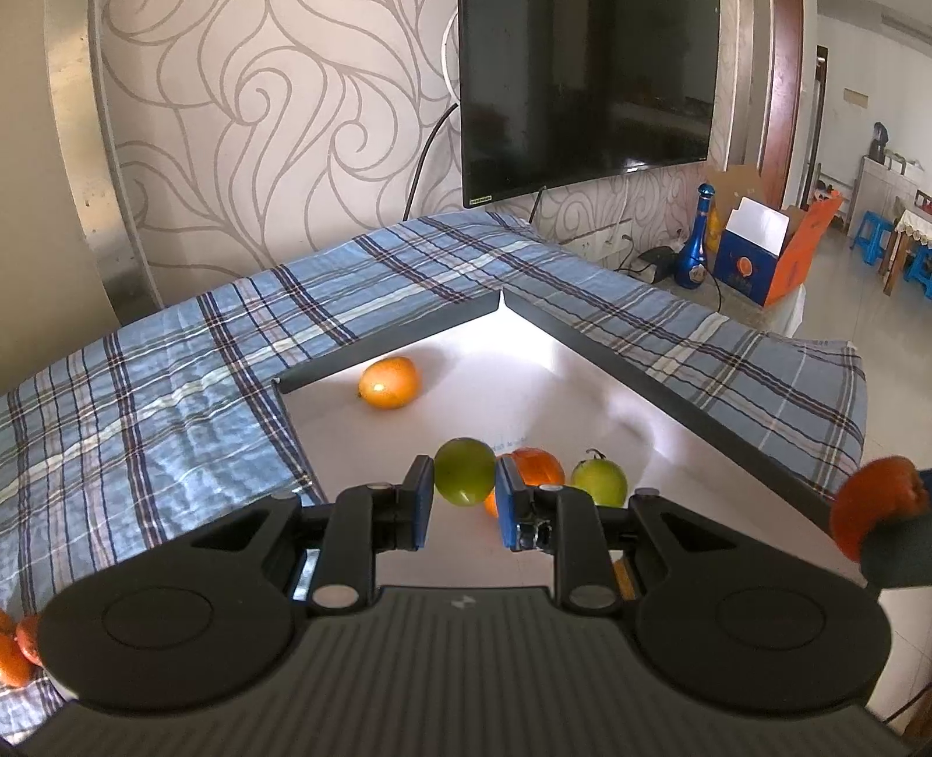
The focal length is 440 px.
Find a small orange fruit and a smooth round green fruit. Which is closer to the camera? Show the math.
Small orange fruit: pixel (389, 382), depth ~ 25.8 cm
Smooth round green fruit: pixel (464, 463), depth ~ 15.4 cm
Compare the depths: 15.4 < 25.8
Closer: smooth round green fruit
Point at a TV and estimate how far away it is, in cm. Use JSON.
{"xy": [574, 90], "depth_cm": 62.8}
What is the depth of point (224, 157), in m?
0.436
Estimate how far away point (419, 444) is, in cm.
24.9
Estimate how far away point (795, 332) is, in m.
1.382
